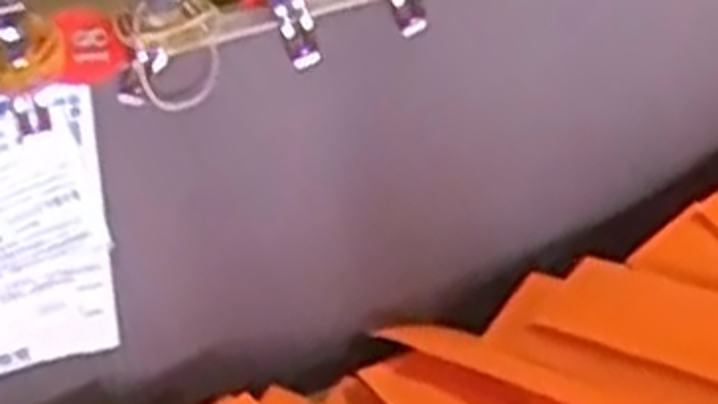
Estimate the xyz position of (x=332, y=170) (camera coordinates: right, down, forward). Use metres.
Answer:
(-0.011, -0.013, 0.582)

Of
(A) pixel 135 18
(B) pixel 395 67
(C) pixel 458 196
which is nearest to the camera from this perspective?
(A) pixel 135 18

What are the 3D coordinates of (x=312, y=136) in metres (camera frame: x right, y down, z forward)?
(-0.019, -0.027, 0.563)

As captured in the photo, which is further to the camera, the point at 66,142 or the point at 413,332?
the point at 413,332

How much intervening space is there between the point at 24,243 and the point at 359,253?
0.15 m

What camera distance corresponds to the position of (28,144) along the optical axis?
1.695ft

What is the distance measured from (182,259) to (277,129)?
72 mm

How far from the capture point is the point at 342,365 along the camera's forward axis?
638mm

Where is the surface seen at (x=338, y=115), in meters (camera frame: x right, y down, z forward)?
(-0.009, -0.036, 0.561)

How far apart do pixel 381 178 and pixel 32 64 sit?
0.16m

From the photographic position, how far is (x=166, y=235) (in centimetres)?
56.6

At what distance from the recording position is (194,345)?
2.003ft

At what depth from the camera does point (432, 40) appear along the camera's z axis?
560 millimetres

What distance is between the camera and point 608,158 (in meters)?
0.64

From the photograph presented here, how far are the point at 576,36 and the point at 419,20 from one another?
0.260ft

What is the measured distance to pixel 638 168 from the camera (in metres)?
0.65

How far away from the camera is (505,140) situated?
608mm

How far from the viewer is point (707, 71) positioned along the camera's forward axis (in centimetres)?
62.9

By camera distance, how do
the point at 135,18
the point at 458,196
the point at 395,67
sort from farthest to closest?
the point at 458,196 → the point at 395,67 → the point at 135,18

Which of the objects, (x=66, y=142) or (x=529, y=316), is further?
(x=529, y=316)

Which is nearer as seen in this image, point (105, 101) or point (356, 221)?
point (105, 101)

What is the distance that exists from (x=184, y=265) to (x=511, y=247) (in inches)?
6.34

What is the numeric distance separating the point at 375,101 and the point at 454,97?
0.04 meters
